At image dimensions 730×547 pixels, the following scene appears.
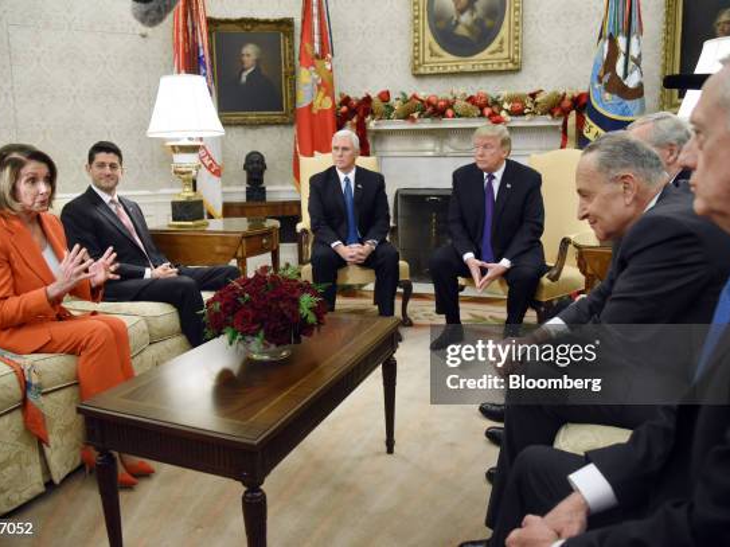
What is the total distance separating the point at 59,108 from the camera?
217 inches

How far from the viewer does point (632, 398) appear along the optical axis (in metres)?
1.89

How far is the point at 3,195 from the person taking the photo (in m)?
2.69

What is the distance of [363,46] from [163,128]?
2.87m

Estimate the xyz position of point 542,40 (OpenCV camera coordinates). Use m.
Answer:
(1.65, -2.16, 5.82)

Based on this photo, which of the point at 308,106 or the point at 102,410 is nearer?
the point at 102,410

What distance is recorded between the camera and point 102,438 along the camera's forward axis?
1.93 m

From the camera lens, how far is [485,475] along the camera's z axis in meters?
2.71

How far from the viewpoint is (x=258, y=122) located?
6493mm

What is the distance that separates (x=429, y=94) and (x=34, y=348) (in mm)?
4623

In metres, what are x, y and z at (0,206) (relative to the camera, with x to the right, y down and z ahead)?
(-1.58, -0.29, 2.69)

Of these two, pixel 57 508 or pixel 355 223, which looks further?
pixel 355 223

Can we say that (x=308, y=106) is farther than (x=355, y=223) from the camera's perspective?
Yes

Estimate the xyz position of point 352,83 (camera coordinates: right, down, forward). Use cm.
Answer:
(-13, -198, 652)

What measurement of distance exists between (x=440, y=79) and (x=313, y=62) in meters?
1.25

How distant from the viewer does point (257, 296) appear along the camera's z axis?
2216 millimetres

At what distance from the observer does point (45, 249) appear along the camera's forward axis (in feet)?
9.63

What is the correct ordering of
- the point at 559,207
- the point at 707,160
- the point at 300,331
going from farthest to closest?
the point at 559,207, the point at 300,331, the point at 707,160

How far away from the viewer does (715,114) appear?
3.45 feet

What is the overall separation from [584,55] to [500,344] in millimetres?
4333

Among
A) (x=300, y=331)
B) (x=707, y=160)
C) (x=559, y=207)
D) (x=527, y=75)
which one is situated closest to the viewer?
(x=707, y=160)

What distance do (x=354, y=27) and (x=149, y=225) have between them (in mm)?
2893

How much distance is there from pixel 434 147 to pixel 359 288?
157cm
